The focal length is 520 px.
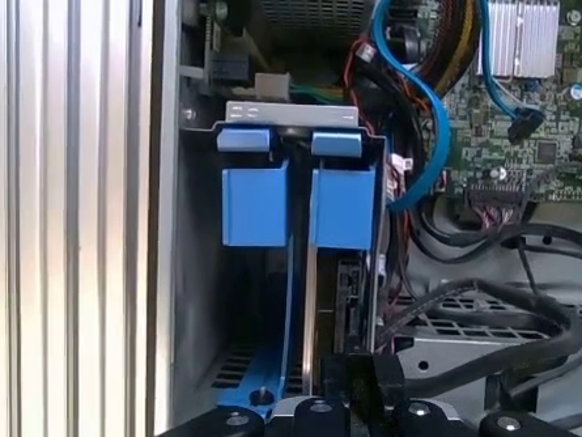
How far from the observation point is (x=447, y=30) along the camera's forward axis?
0.767 feet

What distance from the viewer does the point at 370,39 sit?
0.218 meters

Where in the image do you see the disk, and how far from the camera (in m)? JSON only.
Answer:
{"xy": [330, 302], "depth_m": 0.181}

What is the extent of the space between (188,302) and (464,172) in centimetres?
18.0

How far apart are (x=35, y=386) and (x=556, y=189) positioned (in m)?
0.362

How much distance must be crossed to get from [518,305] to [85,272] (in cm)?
27.1

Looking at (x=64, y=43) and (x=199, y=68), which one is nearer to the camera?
(x=199, y=68)

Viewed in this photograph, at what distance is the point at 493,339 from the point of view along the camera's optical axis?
0.763 feet

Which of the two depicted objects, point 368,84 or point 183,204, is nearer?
point 183,204

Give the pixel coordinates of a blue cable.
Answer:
[441, 140]

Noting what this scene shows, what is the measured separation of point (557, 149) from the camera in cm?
29.3

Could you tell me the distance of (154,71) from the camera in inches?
6.41

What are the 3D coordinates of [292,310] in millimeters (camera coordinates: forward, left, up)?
(213, -1, -38)

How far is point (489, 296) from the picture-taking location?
0.968 ft

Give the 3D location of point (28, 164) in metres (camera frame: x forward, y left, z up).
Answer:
(0.345, 0.171, 0.036)

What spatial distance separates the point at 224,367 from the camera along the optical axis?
24.8 centimetres

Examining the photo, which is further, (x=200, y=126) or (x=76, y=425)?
(x=76, y=425)

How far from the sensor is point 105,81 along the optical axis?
33.6 centimetres
